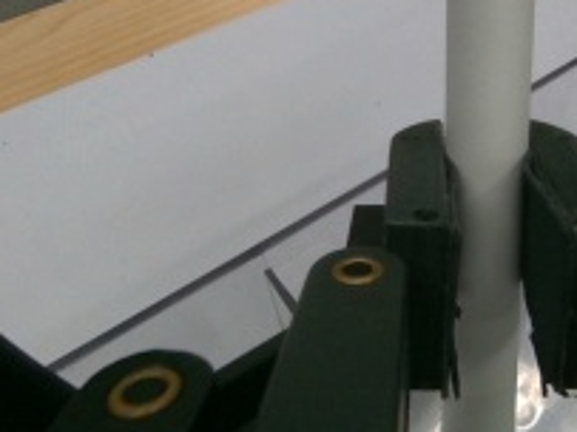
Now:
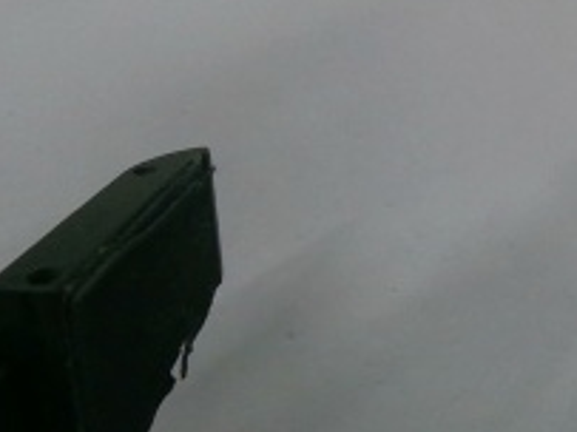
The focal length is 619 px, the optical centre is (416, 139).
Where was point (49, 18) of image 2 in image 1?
out of view
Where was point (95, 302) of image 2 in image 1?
on the gripper
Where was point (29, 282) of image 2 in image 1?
on the gripper
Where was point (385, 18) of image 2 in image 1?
out of view
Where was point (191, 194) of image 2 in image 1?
on the gripper
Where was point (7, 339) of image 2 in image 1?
on the gripper
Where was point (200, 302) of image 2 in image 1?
on the gripper
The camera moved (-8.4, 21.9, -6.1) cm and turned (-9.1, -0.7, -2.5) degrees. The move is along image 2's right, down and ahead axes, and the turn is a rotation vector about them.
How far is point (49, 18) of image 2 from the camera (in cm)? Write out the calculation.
In image 1: out of view, so can't triangulate
Estimated depth ~ 15.6 cm
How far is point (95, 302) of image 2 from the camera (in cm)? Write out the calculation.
In image 1: it moves with the camera, so can't triangulate
Estimated depth ~ 6.2 cm
